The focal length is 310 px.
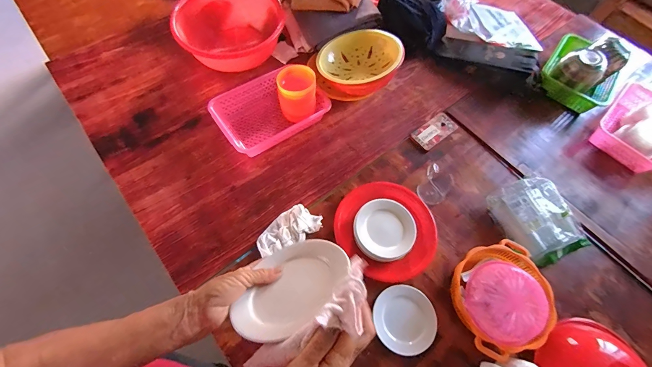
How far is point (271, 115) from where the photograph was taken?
3.094ft

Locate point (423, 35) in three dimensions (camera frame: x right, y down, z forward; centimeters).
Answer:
(33.6, -50.9, 106.4)

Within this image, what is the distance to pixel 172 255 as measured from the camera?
757 millimetres

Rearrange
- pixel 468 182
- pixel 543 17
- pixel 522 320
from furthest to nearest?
1. pixel 543 17
2. pixel 468 182
3. pixel 522 320

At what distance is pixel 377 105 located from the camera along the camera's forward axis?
100.2 centimetres

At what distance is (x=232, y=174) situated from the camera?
33.69 inches

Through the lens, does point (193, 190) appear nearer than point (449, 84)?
Yes

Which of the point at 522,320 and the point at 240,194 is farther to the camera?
the point at 240,194

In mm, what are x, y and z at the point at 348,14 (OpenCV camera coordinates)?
(73, -552, 1010)

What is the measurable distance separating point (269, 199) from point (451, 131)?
59.3cm

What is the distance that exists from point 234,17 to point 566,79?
3.716 feet

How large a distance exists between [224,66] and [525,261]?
0.972m

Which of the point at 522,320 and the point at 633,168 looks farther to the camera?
the point at 633,168

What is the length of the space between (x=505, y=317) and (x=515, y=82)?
760 mm

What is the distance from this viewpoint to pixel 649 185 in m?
0.964

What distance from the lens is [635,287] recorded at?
0.789 meters

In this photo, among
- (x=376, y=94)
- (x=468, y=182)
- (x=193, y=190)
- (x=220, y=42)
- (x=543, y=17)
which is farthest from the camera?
(x=543, y=17)

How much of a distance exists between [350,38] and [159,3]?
0.787 m

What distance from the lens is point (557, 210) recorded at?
0.803 m

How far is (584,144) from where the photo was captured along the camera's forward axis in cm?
98.8

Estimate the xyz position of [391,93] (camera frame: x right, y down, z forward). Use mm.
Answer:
(218, -300, 1034)

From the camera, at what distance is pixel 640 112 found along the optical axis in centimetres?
98.3

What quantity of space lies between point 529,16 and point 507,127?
0.647m
